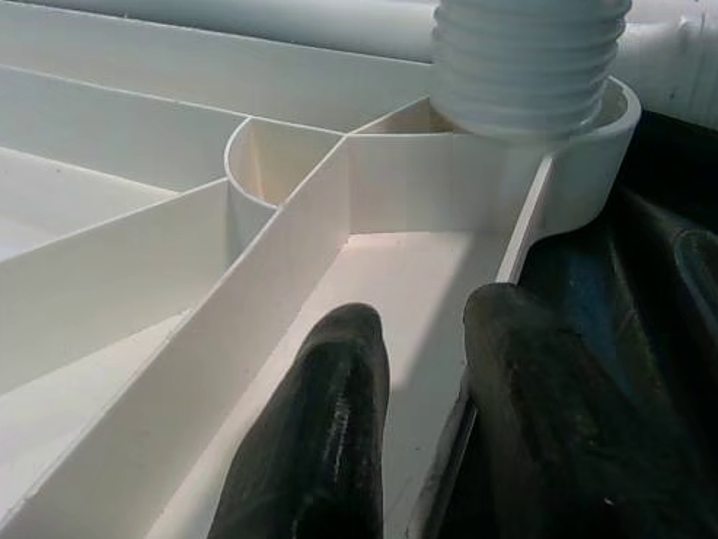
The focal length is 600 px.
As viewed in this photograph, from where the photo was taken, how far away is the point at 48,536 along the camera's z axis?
8.8 centimetres

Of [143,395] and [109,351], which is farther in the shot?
[109,351]

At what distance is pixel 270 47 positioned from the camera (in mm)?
217

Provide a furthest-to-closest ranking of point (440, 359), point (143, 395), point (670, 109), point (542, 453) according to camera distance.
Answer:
point (670, 109) > point (440, 359) > point (143, 395) > point (542, 453)

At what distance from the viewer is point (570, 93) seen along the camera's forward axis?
0.493 feet

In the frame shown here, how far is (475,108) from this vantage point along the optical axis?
0.514 feet

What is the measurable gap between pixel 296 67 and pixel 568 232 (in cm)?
11.3

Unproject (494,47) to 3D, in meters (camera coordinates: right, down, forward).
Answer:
(0.034, -0.056, 0.147)

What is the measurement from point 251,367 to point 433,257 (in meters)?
0.065

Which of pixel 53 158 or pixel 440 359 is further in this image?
pixel 53 158

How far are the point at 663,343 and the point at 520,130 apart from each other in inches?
2.49

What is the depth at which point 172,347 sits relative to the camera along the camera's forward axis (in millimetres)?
110

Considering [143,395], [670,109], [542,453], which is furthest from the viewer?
[670,109]

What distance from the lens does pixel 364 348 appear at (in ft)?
0.267

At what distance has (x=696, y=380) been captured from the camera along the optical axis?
0.130 metres

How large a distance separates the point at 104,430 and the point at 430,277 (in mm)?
97

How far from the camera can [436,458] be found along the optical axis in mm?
83

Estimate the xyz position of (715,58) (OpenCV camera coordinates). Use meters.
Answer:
(0.117, -0.069, 0.192)

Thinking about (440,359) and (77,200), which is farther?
(77,200)

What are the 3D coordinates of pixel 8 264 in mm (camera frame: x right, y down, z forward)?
(-78, -1, 132)

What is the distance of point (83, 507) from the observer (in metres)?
0.095

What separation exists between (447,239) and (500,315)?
97 mm

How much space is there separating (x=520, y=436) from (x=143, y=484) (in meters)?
0.074
